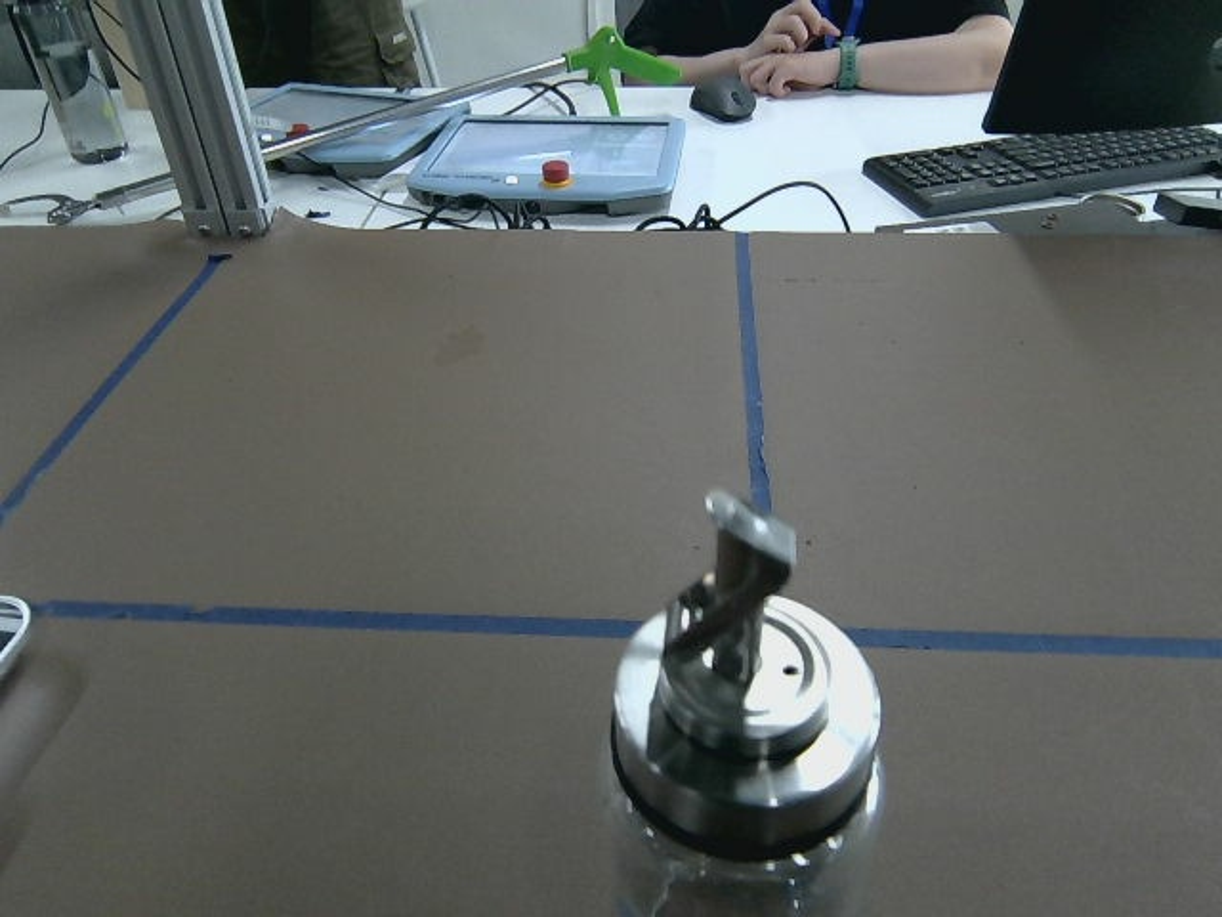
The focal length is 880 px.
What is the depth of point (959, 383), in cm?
53.5
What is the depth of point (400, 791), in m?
0.335
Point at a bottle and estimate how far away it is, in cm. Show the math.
Location: (52, 29)
Edge pixels: (43, 86), (99, 66)
Span in pixels = √((99 - 43)² + (86 - 66)²) = 59 px
Actual span ≈ 6.8 cm
Distance from the camera = focal length × actual span / span in pixels = 880 × 6.8 / 59 = 101.4 cm
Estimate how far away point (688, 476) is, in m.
0.472
